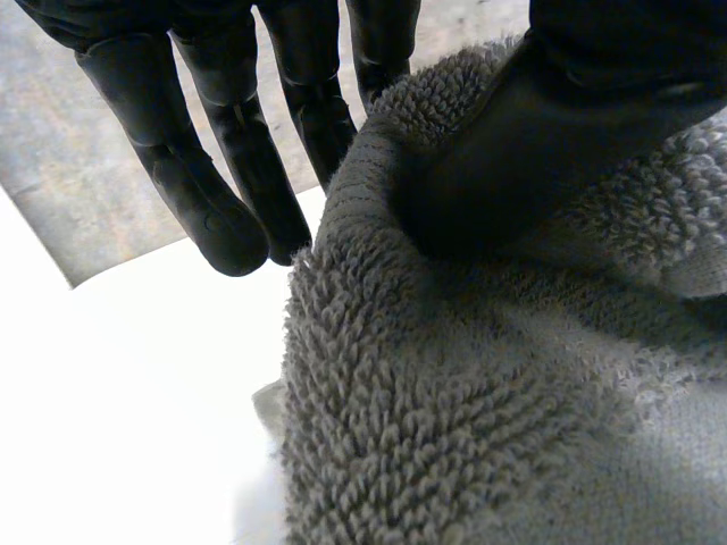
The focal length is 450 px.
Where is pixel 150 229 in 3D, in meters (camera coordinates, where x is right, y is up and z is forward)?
(-0.311, 0.067, 0.644)

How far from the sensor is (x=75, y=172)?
0.592m

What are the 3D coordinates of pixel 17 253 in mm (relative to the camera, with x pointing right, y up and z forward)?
(-422, 27, 537)

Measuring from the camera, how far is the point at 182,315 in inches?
17.07

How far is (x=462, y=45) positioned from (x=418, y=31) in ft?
0.246

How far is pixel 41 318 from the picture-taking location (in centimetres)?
52.6

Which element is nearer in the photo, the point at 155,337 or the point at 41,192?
the point at 155,337

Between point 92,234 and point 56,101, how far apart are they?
175mm

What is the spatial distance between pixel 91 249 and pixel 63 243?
0.036 meters

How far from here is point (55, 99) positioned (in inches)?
21.91

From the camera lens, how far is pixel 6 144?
561 millimetres

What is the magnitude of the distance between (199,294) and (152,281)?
0.400ft

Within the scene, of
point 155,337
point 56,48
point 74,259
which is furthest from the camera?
point 74,259

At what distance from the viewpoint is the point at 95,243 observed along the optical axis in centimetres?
63.1

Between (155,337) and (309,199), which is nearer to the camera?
(155,337)

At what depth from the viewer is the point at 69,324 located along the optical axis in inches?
19.70

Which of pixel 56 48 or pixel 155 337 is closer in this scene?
pixel 155 337

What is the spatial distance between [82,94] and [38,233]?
0.199 meters

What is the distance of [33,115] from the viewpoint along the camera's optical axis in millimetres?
557

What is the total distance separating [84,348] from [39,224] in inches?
11.02

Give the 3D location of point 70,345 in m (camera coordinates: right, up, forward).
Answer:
(-0.296, -0.070, 0.446)

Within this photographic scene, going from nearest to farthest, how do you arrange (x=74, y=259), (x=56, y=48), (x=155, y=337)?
(x=155, y=337), (x=56, y=48), (x=74, y=259)

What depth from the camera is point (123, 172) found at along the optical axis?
60.7cm
